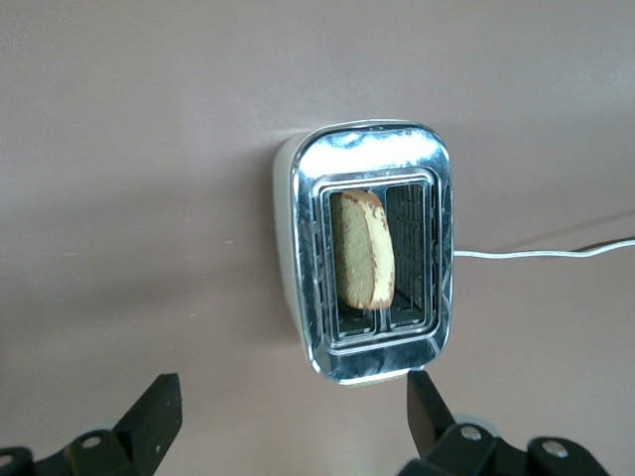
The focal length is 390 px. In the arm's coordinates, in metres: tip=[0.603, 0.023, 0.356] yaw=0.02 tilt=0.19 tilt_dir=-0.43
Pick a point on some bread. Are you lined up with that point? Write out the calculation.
Bread: at (362, 243)
Where the gripper would land: (261, 232)
Gap right in the image ~ 0.075 m
Gap up in the image ~ 0.023 m (measured parallel to the ground, though from here the point appears below the landing spot)
Image right, in the arm's axes = (cos(yaw), sin(yaw)) = (cos(0.02), sin(0.02)) = (1.000, 0.020)
Image up, in the arm's axes = (-sin(yaw), cos(yaw)) = (-0.020, 1.000)
Move = gap right * image right + gap up * image up = 0.075 * (1.000, 0.020) + 0.023 * (-0.020, 1.000) = (0.075, 0.025) m
Target = tip + move = (0.603, 0.023) + (0.075, 0.025) = (0.678, 0.048) m
Length of the move = sqrt(0.075**2 + 0.025**2) = 0.079 m
Lined up (within 0.02 m)? 0.079 >= 0.02, so no
